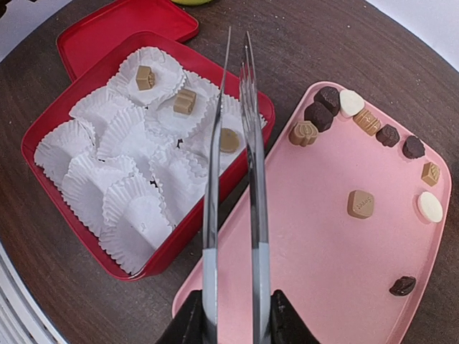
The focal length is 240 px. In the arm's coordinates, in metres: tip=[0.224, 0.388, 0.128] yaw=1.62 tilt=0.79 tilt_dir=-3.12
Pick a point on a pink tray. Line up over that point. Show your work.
Pink tray: at (337, 263)
Where the gripper would land: (234, 281)
Error right in the image ≈ 0.097 m
Error up in the image ≈ 0.008 m
Image right, in the arm's axes = (cos(yaw), sin(yaw)) = (cos(1.62), sin(1.62)) = (-0.049, 0.999)
Image up, in the arm's axes = (-sin(yaw), cos(yaw)) = (-0.999, -0.049)
Move = error right × image right + error up × image up = 0.097 × (-0.049, 0.999) + 0.008 × (-0.999, -0.049) = (-0.013, 0.097) m
Goal = tip + move = (0.224, 0.388) + (-0.013, 0.097) = (0.211, 0.485) m
Length of the move = √((-0.013)² + 0.097²) = 0.098 m
Lined up already (within 0.02 m)? 0.098 ≥ 0.02, so no
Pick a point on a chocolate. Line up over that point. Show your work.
Chocolate: at (388, 135)
Where the gripper would land: (234, 281)
Error right in the image ≈ 0.175 m
Error up in the image ≈ 0.135 m
Image right, in the arm's axes = (cos(yaw), sin(yaw)) = (cos(1.62), sin(1.62)) = (-0.049, 0.999)
Image up, in the arm's axes = (-sin(yaw), cos(yaw)) = (-0.999, -0.049)
Move = error right × image right + error up × image up = 0.175 × (-0.049, 0.999) + 0.135 × (-0.999, -0.049) = (-0.143, 0.168) m
Goal = tip + move = (0.224, 0.388) + (-0.143, 0.168) = (0.081, 0.556) m
Length of the move = √((-0.143)² + 0.168²) = 0.221 m
Lined up already (within 0.02 m)? 0.221 ≥ 0.02, so no
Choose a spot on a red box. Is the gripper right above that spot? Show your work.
Red box: at (97, 75)
Where the gripper would land: (234, 281)
Error right in the image ≈ -0.141 m
Error up in the image ≈ 0.192 m
Image right, in the arm's axes = (cos(yaw), sin(yaw)) = (cos(1.62), sin(1.62)) = (-0.049, 0.999)
Image up, in the arm's axes = (-sin(yaw), cos(yaw)) = (-0.999, -0.049)
Move = error right × image right + error up × image up = -0.141 × (-0.049, 0.999) + 0.192 × (-0.999, -0.049) = (-0.185, -0.150) m
Goal = tip + move = (0.224, 0.388) + (-0.185, -0.150) = (0.039, 0.238) m
Length of the move = √((-0.185)² + (-0.150)²) = 0.238 m
Lined up (within 0.02 m)? 0.238 ≥ 0.02, so no
